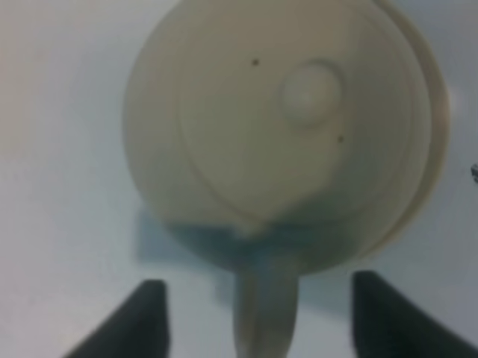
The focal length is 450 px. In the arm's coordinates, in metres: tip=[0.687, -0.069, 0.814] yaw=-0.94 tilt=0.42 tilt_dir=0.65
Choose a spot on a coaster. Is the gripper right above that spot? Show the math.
Coaster: pixel (441, 112)
Spot straight below the gripper: (243, 264)
Offset right in the image ≈ 0.073 m
Offset up in the image ≈ 0.057 m
Image right, in the arm's axes = (cos(yaw), sin(yaw)) = (cos(-0.94), sin(-0.94)) = (0.590, -0.808)
Image up, in the arm's axes = (-sin(yaw), cos(yaw)) = (0.808, 0.590)
Move = offset right · image right + offset up · image up = 0.073 · (0.590, -0.808) + 0.057 · (0.808, 0.590) = (0.089, -0.025) m
New position = tip + move = (0.687, -0.069) + (0.089, -0.025) = (0.776, -0.094) m
Length of the move = √(0.089² + (-0.025)²) = 0.092 m
Lined up (within 0.02 m)? 0.092 ≥ 0.02, so no
